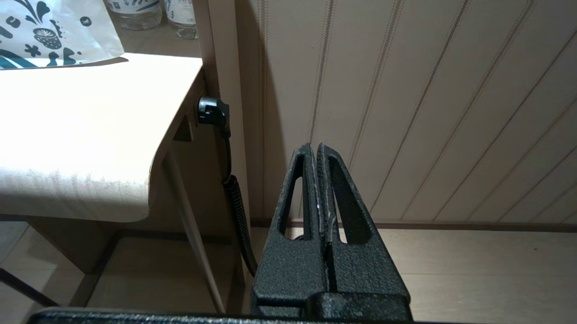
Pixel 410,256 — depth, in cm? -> 104.4cm
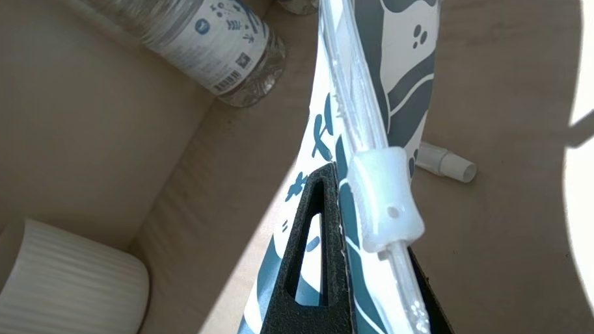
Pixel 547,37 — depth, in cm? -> 19.7cm
